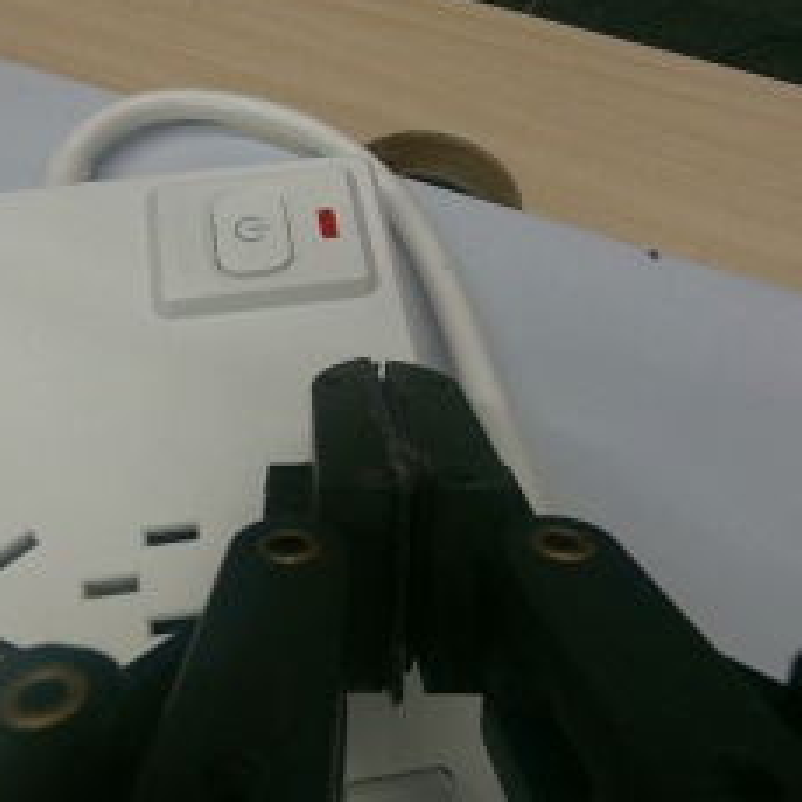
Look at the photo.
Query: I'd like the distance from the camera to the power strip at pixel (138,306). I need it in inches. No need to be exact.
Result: ~5 in
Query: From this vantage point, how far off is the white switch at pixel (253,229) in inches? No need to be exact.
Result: ~5 in
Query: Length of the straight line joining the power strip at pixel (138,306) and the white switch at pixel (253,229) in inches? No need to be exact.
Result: ~1 in
